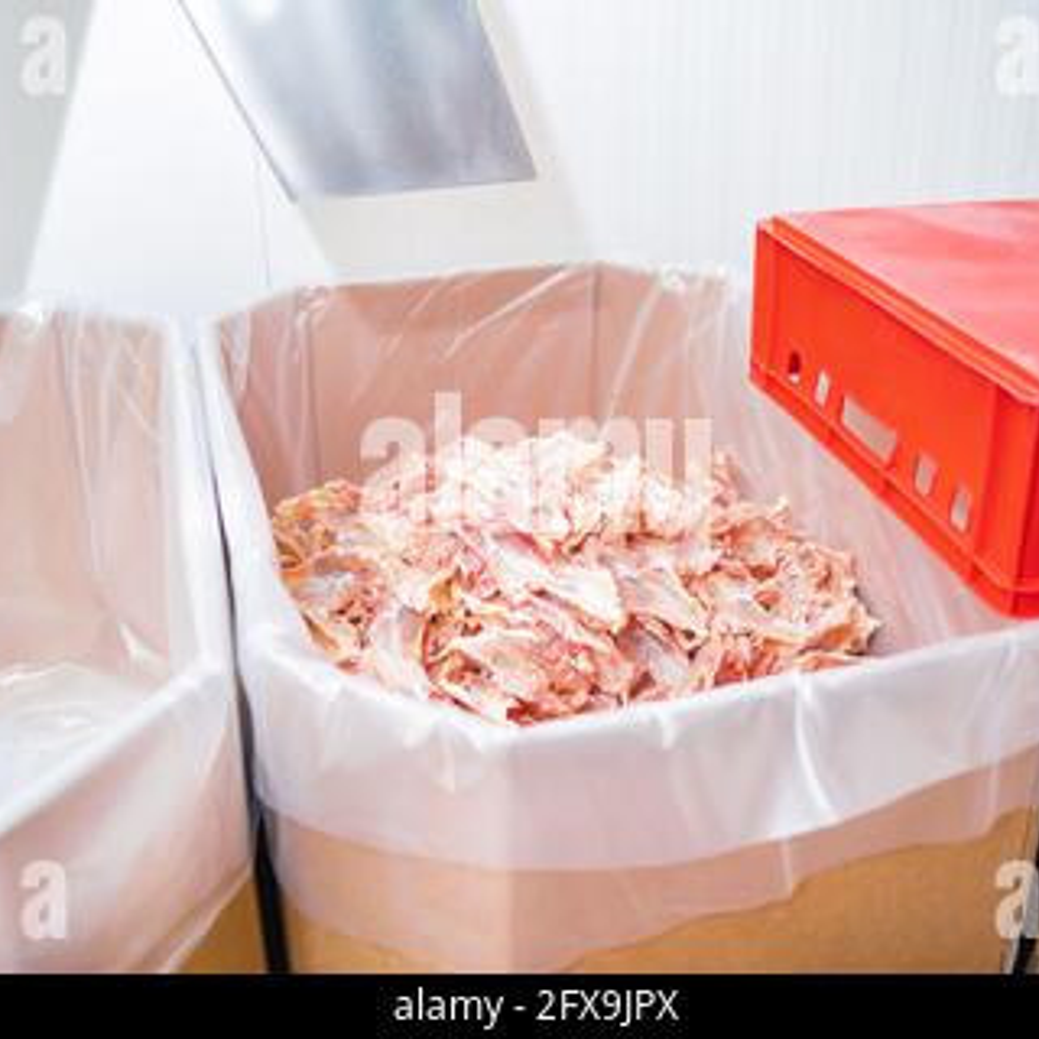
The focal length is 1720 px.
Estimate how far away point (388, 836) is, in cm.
172.5
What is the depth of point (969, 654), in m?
1.78
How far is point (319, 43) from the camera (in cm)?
241.4
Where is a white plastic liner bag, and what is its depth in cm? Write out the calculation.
Position in the image: (599, 761)
Edges: (209, 423), (982, 832)
Apparent size = sqrt((982 - 209)**2 + (832 - 423)**2) = 875 px
True size ~ 92.0 cm
Depth = focal length * true size / apparent size = 1720 * 92.0 / 875 = 180.8 cm
